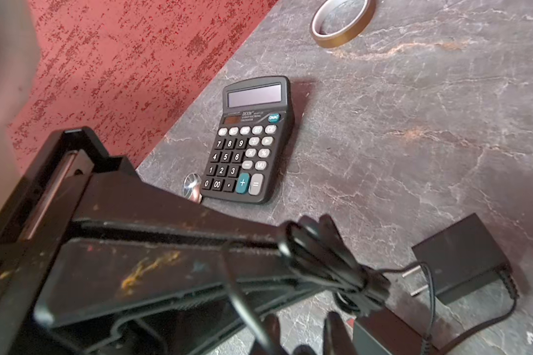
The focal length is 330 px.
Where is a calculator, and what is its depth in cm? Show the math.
Position in the image: (251, 134)
Opposite edges: (236, 200), (265, 76)
Apparent size = √((265 - 236)² + (200 - 76)²) = 127 px
Physical size ≈ 14.7 cm
Depth = focal length · physical size / apparent size = 330 · 14.7 / 127 = 38.2 cm
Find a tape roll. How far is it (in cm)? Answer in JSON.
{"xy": [329, 40], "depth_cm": 43.5}
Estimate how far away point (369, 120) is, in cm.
34.5
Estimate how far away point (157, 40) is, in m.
0.59
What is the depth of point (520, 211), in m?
0.23
